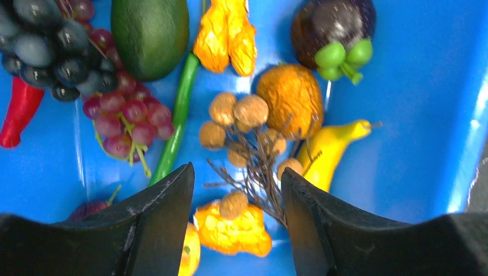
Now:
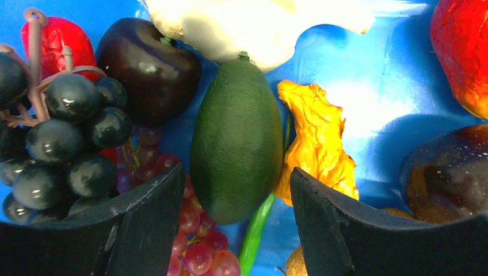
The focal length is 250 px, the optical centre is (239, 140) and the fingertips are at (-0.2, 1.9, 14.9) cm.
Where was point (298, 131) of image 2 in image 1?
[212, 1]
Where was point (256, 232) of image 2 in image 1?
[184, 95]
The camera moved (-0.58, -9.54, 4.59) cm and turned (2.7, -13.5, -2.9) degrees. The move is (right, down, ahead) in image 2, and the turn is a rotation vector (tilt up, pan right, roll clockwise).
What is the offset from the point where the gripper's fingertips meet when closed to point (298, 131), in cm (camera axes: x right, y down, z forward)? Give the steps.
Same point in image 1: (212, 1)
Lens distortion: small
Corrected for the turn = (212, 1) rotated by (-2.7, 13.5, 2.9) degrees = (278, 16)
Parallax in y = 16 - 131 = -115 px
Pixels from centre = 16 - 140 = -124 px
Depth = (focal length × move down - pixels from centre × move ahead) / parallax = (250 × (-9.54) - (-124) × 4.59) / (-115) = (-2385 - (-569.16)) / (-115) = -1815.84 / (-115) = 15.8 cm
Right of the camera = (x - centre x) × depth / focal length = (298 - 239) × 15.8 / 250 = 3.7 cm
Down from the camera = (y - centre y) × depth / focal length = (131 - 140) × 15.8 / 250 = -0.6 cm
Offset = (right, down, depth) - fingertips = (3.7, -0.6, 15.8) - (-0.2, 1.9, 14.9) = (3.9, -2.5, 0.9) cm
Is that point where the fingertips would close? no
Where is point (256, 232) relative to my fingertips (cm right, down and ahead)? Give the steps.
Same point in image 1: (184, 95)
Lens distortion: small
Corrected for the turn = (184, 95) rotated by (-2.7, 13.5, 2.9) degrees = (246, 107)
Parallax in y = 107 - 232 = -125 px
Pixels from centre = 107 - 140 = -33 px
Depth = (focal length × move down - pixels from centre × move ahead) / parallax = (250 × (-9.54) - (-33) × 4.59) / (-125) = (-2385 - (-151.47)) / (-125) = -2233.53 / (-125) = 17.9 cm
Right of the camera = (x - centre x) × depth / focal length = (256 - 239) × 17.9 / 250 = 1.2 cm
Down from the camera = (y - centre y) × depth / focal length = (232 - 140) × 17.9 / 250 = 6.6 cm
Offset = (right, down, depth) - fingertips = (1.2, 6.6, 17.9) - (-0.2, 1.9, 14.9) = (1.4, 4.7, 3.0) cm
Is that point where the fingertips would close? no
